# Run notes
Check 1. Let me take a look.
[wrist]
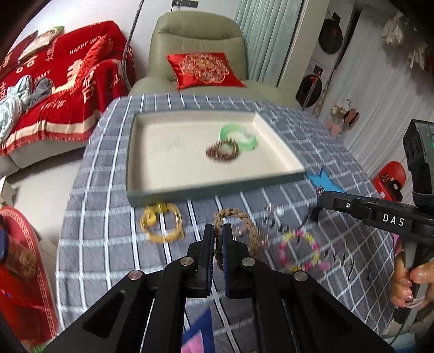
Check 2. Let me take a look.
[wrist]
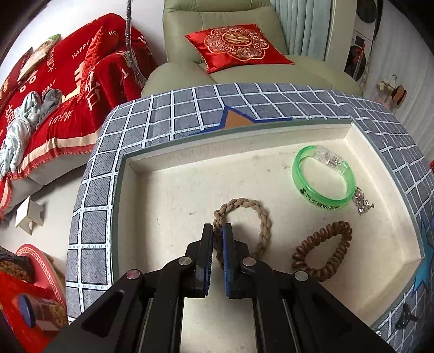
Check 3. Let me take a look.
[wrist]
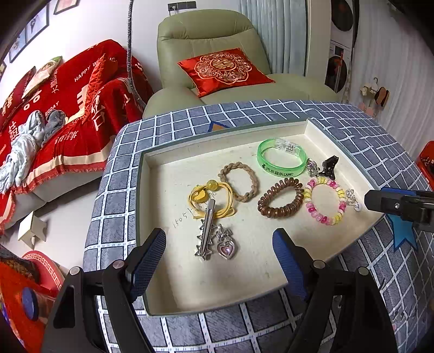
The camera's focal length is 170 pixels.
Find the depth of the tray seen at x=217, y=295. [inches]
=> Approx. 5.1 inches
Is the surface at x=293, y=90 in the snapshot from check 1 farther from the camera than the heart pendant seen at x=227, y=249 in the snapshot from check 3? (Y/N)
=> Y
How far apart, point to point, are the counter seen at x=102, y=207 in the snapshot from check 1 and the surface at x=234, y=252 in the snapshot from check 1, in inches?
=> Approx. 7.8 inches
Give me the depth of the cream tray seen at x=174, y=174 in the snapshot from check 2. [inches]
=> Approx. 6.5 inches
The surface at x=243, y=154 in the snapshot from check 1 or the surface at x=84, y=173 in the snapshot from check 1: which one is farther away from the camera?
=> The surface at x=243, y=154 in the snapshot from check 1
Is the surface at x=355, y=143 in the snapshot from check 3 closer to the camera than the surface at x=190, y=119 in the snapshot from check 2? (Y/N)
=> N
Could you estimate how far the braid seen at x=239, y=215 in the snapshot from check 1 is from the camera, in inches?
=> Approx. 5.9 inches
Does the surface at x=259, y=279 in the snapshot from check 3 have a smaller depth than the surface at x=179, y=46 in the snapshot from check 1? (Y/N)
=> Y
